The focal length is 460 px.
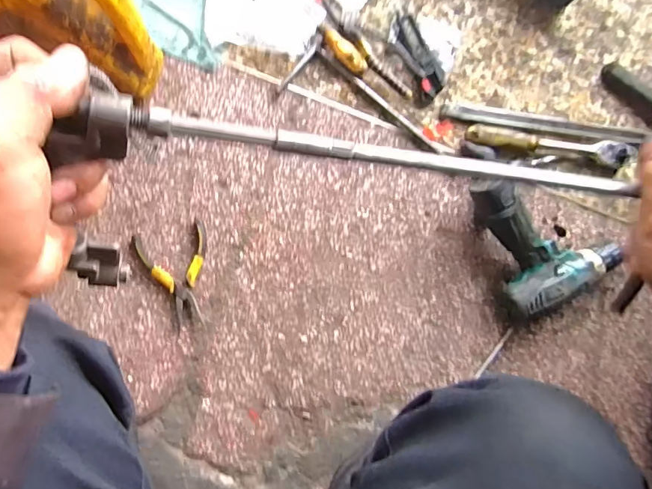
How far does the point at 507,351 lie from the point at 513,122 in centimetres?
34.0

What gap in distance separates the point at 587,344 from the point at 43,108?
2.626 feet

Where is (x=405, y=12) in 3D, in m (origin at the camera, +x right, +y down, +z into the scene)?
(0.120, -0.360, 0.699)

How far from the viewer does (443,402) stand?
36.8cm

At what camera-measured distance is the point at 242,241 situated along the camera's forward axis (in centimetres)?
64.6

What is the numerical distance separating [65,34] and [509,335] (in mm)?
704

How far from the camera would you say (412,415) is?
0.384m

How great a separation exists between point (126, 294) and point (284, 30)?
0.447 m

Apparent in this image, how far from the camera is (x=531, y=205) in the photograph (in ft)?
2.503

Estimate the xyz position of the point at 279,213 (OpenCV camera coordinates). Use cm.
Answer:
(-7.0, -4.7, 66.0)

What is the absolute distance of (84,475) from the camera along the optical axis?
11.38 inches

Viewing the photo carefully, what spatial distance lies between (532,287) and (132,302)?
54.2 cm

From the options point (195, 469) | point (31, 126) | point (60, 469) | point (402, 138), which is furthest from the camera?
point (402, 138)

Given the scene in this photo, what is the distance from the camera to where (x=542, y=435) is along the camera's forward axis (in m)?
0.326

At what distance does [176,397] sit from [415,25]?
0.641 metres

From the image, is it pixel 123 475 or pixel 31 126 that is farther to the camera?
pixel 123 475

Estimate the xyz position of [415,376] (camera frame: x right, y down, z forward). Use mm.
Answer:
(117, 177, 705)

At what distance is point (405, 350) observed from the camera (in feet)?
2.310

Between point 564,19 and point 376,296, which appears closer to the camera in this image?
point 376,296

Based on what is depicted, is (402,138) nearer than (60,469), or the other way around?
(60,469)

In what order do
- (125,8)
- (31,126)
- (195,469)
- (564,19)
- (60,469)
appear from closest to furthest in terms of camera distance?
(31,126) → (60,469) → (125,8) → (195,469) → (564,19)

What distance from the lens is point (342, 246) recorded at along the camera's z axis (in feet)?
2.238

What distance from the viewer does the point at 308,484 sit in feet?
2.182
